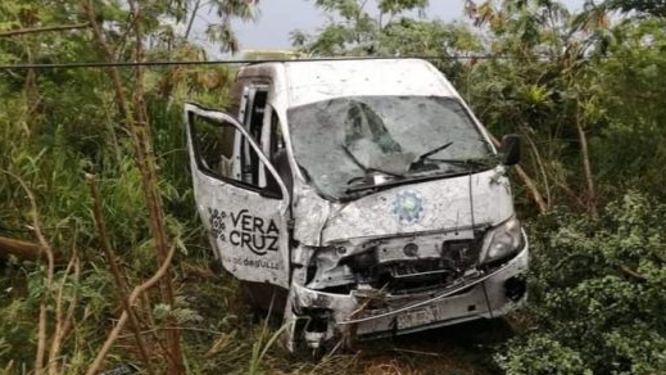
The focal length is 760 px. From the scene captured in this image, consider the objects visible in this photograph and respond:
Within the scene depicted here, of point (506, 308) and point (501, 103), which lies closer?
point (506, 308)

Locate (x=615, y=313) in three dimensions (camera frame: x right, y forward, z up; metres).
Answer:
(1.61, 4.25, -0.72)

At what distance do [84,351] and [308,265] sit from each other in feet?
4.70

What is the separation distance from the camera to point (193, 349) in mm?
5101

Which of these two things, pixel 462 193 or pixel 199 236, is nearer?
pixel 462 193

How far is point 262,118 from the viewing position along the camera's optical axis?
6314 millimetres

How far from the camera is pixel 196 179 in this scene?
243 inches

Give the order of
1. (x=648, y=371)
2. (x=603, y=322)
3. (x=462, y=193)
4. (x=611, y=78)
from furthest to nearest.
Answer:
(x=611, y=78), (x=462, y=193), (x=603, y=322), (x=648, y=371)

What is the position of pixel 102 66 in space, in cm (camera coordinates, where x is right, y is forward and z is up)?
(-126, 423, 66)

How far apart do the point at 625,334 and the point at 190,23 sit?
4.69 m

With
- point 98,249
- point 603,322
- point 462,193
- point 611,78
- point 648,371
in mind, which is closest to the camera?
point 648,371

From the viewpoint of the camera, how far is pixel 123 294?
3.10 meters

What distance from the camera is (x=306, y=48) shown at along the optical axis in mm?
10085

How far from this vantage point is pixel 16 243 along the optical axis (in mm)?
5583

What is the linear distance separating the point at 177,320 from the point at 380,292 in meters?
1.20

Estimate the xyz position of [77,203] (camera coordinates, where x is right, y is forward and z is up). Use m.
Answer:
(-2.21, 6.73, -0.14)

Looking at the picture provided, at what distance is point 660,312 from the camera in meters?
4.14

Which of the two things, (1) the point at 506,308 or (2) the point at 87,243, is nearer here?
(1) the point at 506,308

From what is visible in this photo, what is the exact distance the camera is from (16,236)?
243 inches

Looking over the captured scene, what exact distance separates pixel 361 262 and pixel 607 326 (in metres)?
1.54

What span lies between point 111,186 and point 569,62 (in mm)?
5500

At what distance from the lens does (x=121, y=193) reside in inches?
277

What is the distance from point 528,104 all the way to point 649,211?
4.22 metres
